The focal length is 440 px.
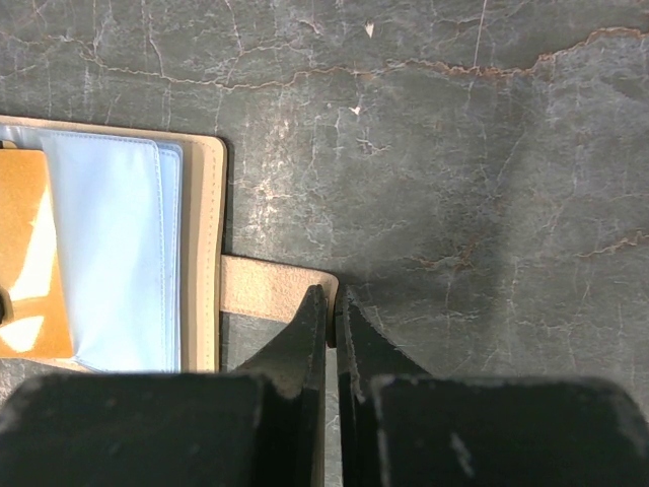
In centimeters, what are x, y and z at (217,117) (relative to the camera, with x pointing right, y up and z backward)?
(-3.7, 4.3, -15.1)

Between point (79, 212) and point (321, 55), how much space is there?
0.342 ft

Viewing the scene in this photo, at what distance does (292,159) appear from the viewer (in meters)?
0.148

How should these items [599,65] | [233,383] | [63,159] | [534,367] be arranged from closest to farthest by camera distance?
[233,383]
[599,65]
[534,367]
[63,159]

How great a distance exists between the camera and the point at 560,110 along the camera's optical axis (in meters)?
0.124

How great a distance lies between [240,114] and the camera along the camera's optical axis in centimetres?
14.9

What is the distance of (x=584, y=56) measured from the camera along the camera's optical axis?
0.120 m

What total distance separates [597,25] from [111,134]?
16.1 centimetres

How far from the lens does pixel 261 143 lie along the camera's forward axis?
0.149 metres

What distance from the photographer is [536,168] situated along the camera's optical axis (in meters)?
0.129

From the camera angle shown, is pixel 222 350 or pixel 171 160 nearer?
pixel 171 160

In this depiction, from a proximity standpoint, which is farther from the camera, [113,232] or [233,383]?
[113,232]

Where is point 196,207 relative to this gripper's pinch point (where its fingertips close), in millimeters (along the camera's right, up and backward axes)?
(-48, 30, -5)

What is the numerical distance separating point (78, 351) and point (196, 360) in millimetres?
54

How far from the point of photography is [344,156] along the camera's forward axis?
0.470 feet

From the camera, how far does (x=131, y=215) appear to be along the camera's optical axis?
0.510 feet

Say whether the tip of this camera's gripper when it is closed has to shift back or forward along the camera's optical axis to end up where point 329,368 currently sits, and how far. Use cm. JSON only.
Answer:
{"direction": "back", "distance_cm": 6.9}

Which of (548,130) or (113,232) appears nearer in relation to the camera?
(548,130)

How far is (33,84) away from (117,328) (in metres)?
0.097

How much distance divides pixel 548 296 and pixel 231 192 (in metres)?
0.111

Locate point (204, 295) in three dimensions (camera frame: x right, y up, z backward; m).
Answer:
(-0.044, -0.019, -0.160)

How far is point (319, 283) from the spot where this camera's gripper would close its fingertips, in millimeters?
7

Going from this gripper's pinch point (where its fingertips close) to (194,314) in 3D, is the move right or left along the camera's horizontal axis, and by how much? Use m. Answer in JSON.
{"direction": "left", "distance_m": 0.051}

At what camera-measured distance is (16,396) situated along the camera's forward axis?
3.4 cm

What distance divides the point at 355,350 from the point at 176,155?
95 mm

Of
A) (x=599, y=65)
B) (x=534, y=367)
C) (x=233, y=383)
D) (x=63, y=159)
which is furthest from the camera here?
(x=63, y=159)

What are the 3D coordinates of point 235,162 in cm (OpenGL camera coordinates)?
(-3.1, 2.8, -15.3)
